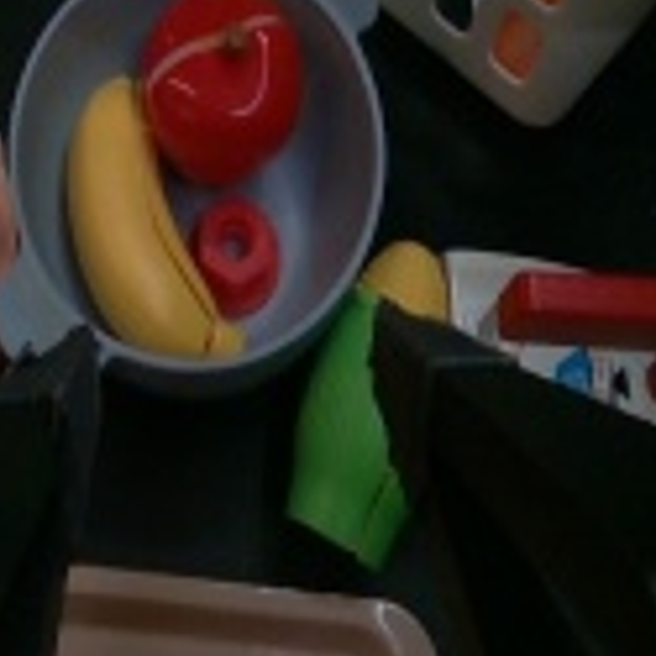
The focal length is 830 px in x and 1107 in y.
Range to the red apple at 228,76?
Around 27.8cm.

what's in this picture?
a gripper's dark jaws are over a black surface with toy food, including a grey bowl of pretend fruit and a green and yellow toy beside it.

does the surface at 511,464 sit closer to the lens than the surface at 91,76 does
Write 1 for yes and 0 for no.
1

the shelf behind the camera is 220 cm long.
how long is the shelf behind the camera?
it's 220 cm long.

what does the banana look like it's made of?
it looks like it's made of plastic.

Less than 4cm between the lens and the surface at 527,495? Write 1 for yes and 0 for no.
0

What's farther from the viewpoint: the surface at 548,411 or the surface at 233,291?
The surface at 233,291.

